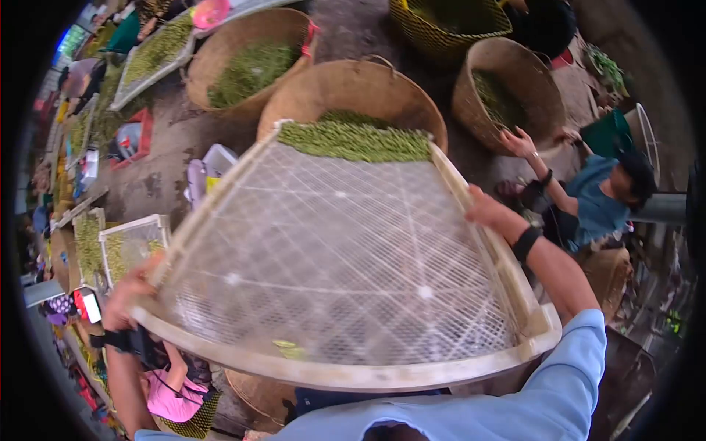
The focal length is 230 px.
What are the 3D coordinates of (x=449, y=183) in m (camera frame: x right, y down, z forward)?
(0.222, -0.082, 0.523)

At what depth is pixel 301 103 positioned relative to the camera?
793 mm

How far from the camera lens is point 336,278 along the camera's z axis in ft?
1.05

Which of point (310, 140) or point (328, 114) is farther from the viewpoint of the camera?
point (328, 114)

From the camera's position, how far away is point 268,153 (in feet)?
2.13

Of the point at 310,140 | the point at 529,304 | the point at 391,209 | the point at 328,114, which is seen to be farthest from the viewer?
the point at 328,114

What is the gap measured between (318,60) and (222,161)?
74.2cm

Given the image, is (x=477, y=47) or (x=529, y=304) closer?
(x=529, y=304)

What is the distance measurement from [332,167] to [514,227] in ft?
1.55

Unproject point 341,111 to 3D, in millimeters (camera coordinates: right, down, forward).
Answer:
(-79, -479, 949)

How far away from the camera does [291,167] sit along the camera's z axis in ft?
1.94

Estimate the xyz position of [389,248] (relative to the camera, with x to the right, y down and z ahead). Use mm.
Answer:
(51, 53, 371)

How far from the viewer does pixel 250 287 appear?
0.29 meters

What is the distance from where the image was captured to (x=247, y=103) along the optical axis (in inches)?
24.94

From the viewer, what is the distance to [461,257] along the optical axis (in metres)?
0.34

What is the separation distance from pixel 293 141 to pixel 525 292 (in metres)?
0.73

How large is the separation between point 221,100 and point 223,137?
0.33 m

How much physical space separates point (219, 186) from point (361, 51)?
1.01 metres

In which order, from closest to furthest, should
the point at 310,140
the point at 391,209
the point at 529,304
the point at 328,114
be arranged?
1. the point at 529,304
2. the point at 391,209
3. the point at 310,140
4. the point at 328,114

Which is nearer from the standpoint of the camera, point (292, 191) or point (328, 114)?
point (292, 191)

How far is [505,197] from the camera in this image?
110.4 cm

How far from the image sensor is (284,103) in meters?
0.72

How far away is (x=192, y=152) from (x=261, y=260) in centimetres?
110.3
